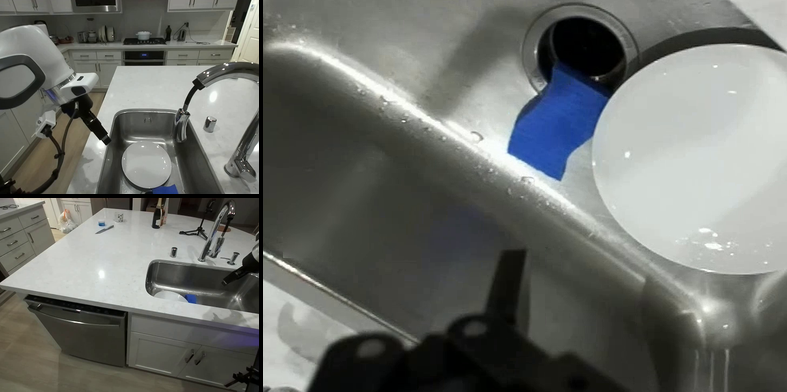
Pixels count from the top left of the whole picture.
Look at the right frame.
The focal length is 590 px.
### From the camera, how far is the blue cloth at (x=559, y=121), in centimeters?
59.5 centimeters

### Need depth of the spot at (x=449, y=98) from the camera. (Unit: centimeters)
63.6 centimeters

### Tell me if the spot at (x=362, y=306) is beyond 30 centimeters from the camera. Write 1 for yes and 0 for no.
1

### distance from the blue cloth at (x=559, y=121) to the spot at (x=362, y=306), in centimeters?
25.7 centimeters

